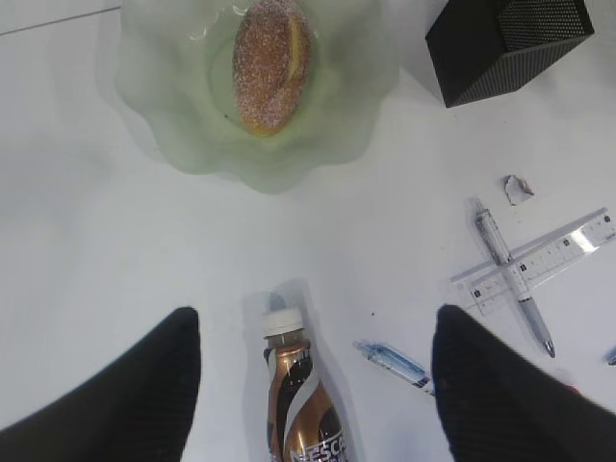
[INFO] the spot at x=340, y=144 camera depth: 384 mm
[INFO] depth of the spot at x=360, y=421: 395 mm
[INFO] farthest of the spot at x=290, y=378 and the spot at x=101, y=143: the spot at x=101, y=143
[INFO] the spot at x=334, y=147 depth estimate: 386 mm
